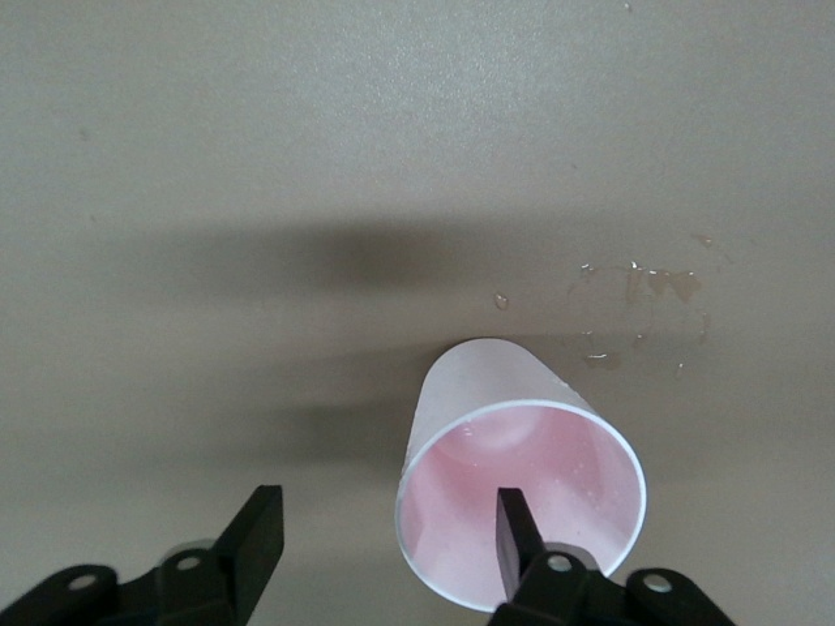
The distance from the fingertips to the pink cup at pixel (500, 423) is 77mm.
